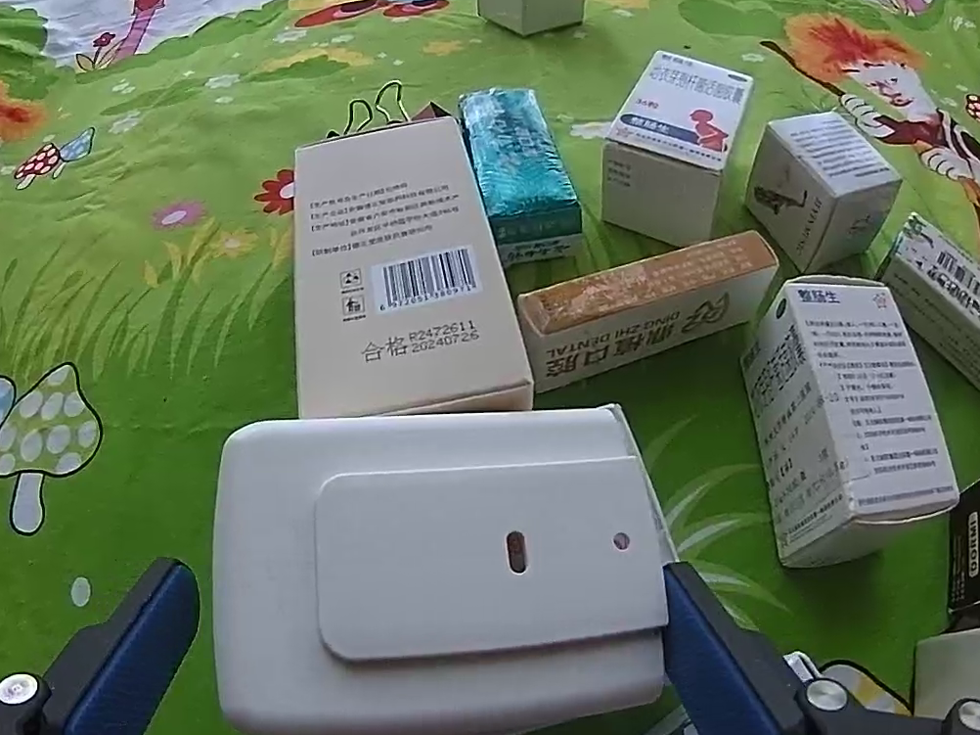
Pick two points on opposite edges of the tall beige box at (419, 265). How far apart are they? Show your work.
True size ≈ 5.0 cm
Edges: (295, 271), (499, 262)
Apparent size = √((499 - 295)² + (271 - 262)²) = 204 px
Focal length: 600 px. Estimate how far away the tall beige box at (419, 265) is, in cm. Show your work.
Depth = focal length × true size / apparent size = 600 × 5.0 / 204 = 14.7 cm
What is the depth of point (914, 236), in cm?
15.7
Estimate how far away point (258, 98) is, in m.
0.279
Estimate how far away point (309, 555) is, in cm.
10.3
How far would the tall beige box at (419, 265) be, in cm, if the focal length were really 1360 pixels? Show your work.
Depth = focal length × true size / apparent size = 1360 × 5.0 / 204 = 33.3 cm
